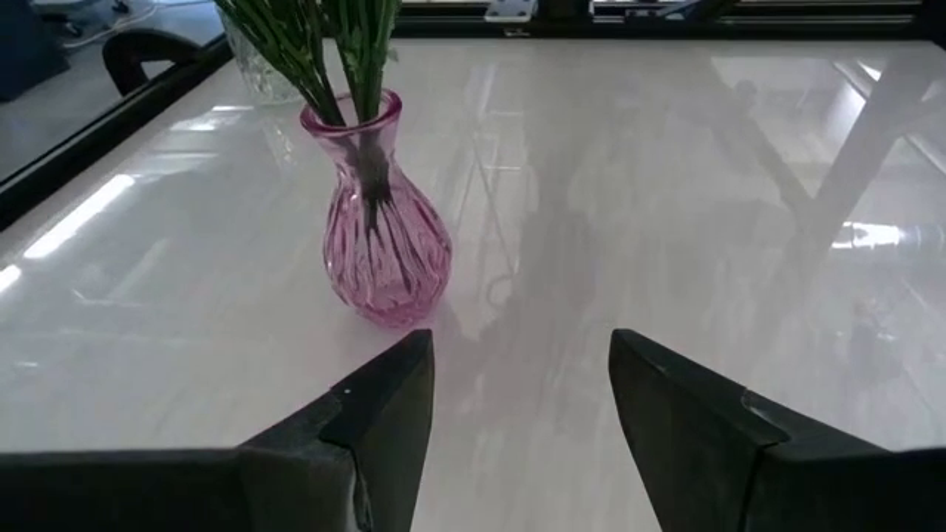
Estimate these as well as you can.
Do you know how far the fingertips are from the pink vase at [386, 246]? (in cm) 11.1 cm
